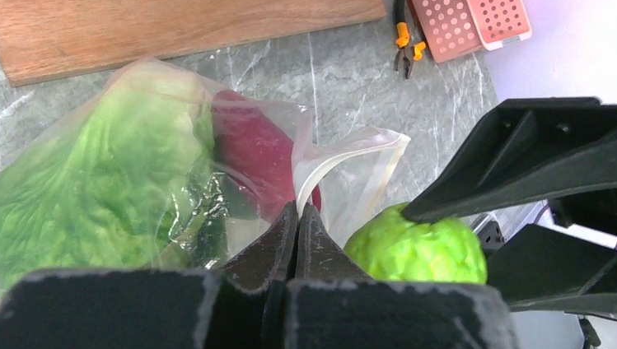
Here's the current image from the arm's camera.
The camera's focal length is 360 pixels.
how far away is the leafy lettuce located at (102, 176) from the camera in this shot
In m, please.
roughly 0.250 metres
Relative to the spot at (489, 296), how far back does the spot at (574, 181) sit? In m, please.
roughly 0.103 metres
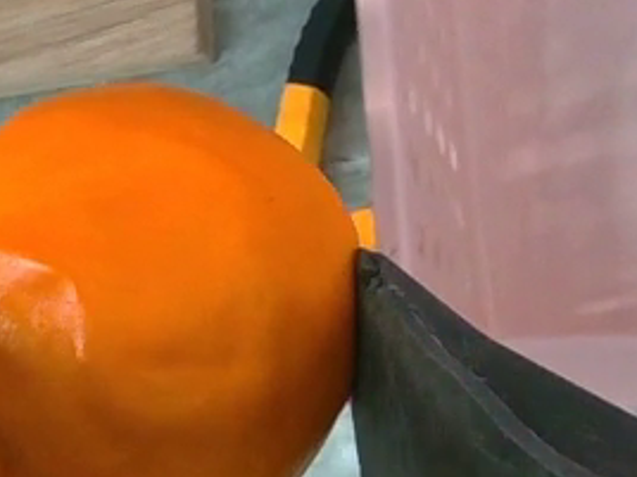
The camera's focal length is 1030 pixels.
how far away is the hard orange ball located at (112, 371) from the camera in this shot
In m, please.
roughly 0.118 metres
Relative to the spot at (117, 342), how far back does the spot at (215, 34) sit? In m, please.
roughly 0.187 metres
